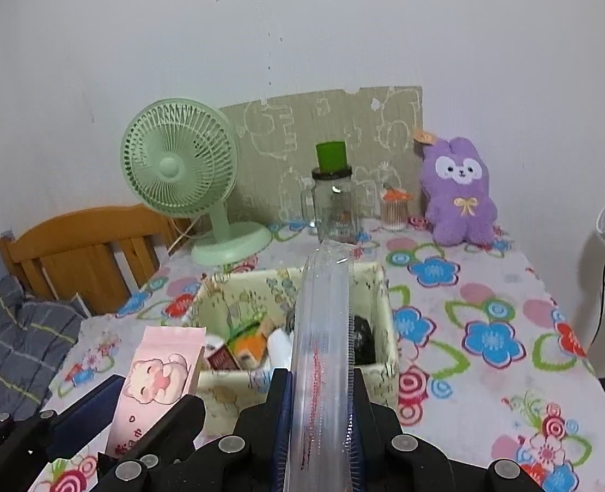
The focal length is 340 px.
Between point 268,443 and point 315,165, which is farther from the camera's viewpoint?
point 315,165

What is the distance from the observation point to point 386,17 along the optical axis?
533 mm

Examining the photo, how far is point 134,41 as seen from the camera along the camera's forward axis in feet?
2.02

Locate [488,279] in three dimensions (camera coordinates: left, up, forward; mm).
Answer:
(-279, -43, 449)

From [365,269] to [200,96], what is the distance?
1.852ft

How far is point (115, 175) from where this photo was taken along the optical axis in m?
0.78

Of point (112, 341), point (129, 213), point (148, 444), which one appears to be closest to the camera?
point (148, 444)

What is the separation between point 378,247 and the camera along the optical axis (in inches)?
23.08

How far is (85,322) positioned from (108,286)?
8.80 inches

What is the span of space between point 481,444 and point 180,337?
0.856ft

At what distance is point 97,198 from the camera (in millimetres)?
815

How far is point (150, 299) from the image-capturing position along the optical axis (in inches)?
21.62

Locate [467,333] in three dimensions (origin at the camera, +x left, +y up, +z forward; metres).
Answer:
(-0.197, -0.100, 0.355)

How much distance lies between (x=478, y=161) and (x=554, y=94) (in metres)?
0.27

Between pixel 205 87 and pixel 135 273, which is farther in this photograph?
pixel 135 273

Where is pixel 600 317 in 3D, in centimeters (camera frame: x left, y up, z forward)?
(-68.0, -13.2, 52.8)

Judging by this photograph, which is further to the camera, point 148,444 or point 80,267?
point 80,267

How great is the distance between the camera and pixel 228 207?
77.7cm

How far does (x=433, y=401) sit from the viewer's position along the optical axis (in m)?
0.28

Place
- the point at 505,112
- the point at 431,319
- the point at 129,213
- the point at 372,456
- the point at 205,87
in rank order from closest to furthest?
1. the point at 372,456
2. the point at 431,319
3. the point at 505,112
4. the point at 205,87
5. the point at 129,213

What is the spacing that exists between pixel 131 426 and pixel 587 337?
0.92 metres

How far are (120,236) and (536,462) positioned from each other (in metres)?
0.97

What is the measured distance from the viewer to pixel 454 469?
6.3cm
